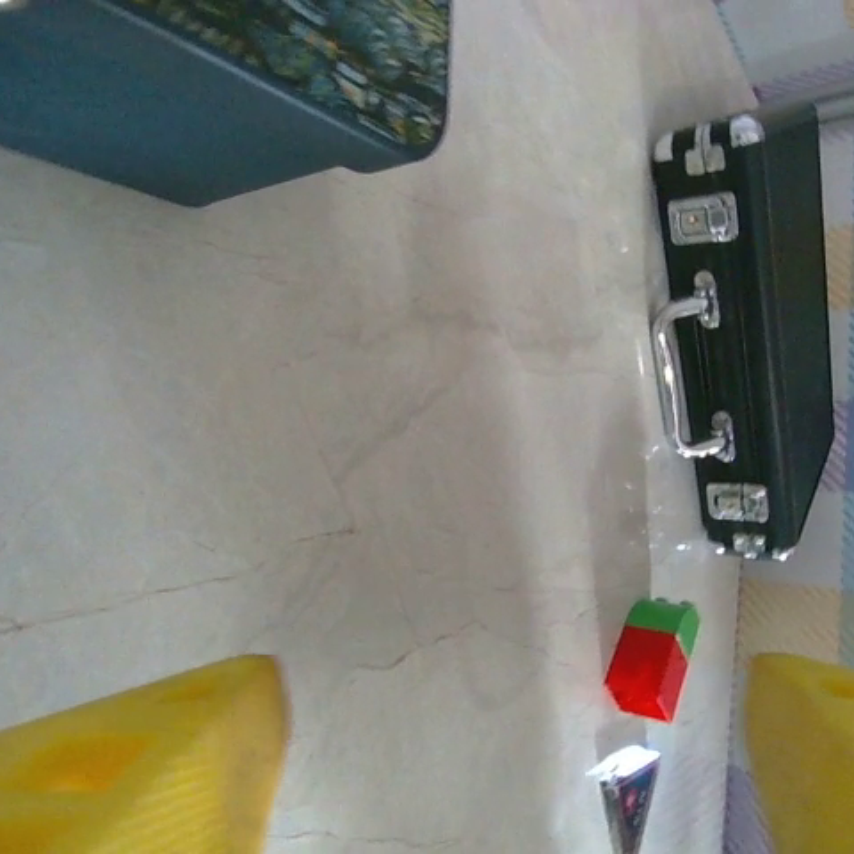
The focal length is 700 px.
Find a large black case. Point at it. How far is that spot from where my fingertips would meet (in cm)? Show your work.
Where the fingertips would meet: pixel (511, 693), depth ≈ 9.3 cm
Large black case: pixel (748, 381), depth ≈ 45.2 cm
Ahead = object depth − fingertip depth = 45.2 − 9.3 = 35.9 cm
Right of the fingertips ≈ 15.6 cm
Down from the fingertips ≈ -6.6 cm
Straight-line distance = √(ahead² + right² + down²) = √(35.9² + 15.6² + (-6.6)²) = 39.7 cm
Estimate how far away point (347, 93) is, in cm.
12.2
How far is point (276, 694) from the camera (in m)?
0.092
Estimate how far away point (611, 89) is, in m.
0.385
